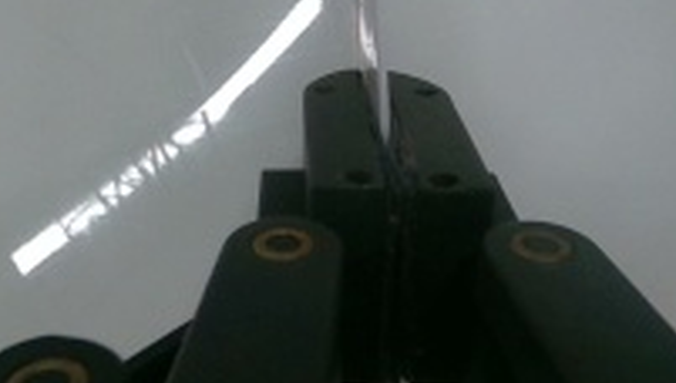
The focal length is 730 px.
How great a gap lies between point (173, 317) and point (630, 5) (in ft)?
0.312

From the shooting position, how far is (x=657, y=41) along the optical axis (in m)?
0.125

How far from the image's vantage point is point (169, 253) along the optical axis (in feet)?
0.413

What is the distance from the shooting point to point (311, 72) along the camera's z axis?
0.127m

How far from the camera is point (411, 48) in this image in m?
0.126

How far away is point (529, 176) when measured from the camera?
0.410 feet

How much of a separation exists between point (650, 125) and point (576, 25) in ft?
0.070

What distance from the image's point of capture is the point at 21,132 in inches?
4.97

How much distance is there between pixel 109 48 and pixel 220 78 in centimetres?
2.0

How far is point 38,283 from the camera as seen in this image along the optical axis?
0.127 metres

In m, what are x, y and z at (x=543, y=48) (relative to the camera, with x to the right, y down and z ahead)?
(0.035, -0.025, 0.125)

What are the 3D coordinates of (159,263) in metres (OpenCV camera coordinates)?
(-0.031, 0.012, 0.126)

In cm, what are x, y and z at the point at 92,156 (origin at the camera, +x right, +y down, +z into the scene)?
(-4.3, -0.6, 12.6)

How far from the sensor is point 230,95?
126 millimetres

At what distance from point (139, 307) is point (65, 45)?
48 mm

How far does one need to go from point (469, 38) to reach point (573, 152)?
2.6cm

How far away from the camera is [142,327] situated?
0.412 feet

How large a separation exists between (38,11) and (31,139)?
0.074 ft
